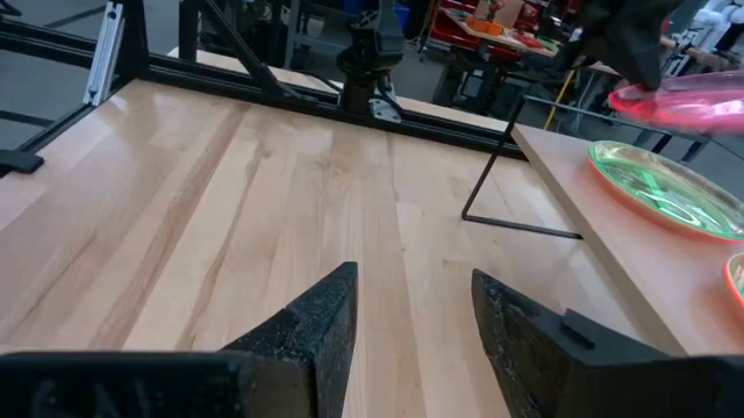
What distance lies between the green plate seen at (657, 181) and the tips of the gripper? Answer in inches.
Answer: 15.2 in
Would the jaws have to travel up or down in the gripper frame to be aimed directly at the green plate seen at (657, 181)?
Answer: down
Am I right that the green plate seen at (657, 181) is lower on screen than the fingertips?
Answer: no
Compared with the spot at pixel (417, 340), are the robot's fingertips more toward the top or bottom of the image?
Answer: top
